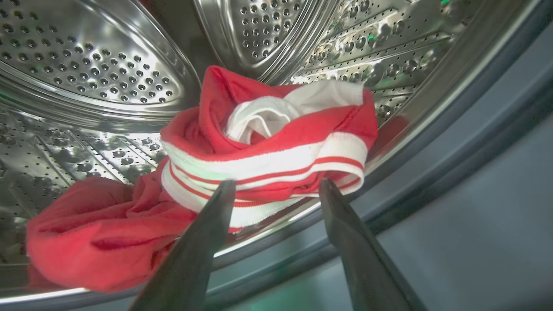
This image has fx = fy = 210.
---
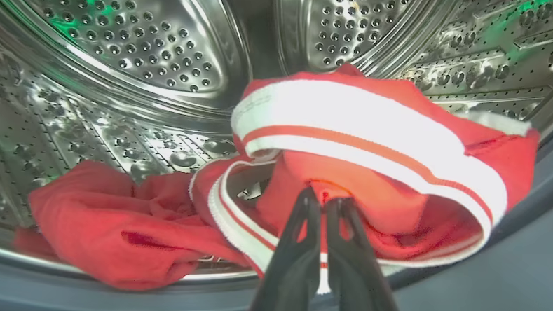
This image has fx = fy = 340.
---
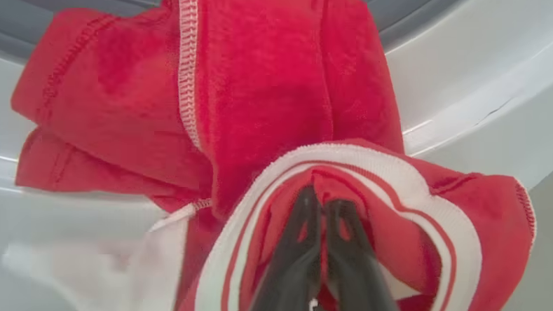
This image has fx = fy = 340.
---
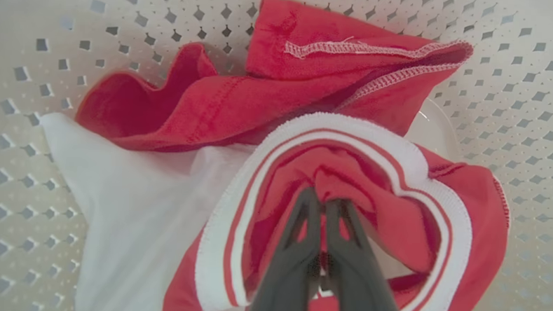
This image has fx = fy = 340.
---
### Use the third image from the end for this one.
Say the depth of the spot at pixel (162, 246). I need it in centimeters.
17cm

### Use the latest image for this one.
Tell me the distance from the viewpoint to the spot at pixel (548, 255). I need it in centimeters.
16cm

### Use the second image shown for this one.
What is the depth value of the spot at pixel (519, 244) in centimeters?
12cm

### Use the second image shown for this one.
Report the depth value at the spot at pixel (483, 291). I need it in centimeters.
13cm

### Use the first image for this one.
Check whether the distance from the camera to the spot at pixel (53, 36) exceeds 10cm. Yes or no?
yes

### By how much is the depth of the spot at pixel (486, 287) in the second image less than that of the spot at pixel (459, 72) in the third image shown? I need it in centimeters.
6cm

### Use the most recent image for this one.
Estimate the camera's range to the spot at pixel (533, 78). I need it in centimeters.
17cm

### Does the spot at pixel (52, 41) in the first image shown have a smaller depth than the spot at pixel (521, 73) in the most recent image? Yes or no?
no

